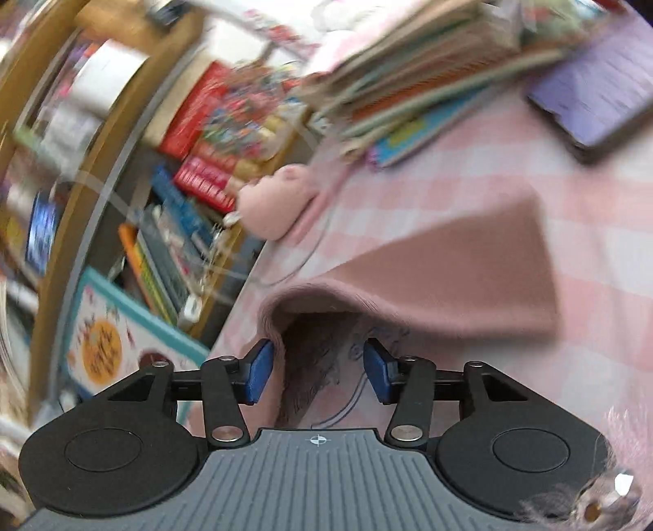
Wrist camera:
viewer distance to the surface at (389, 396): 9.4 cm
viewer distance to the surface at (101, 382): 44.2 cm
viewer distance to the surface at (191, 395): 8.6 cm
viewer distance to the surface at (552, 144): 11.8 cm
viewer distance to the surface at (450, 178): 18.3 cm
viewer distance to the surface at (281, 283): 34.1 cm
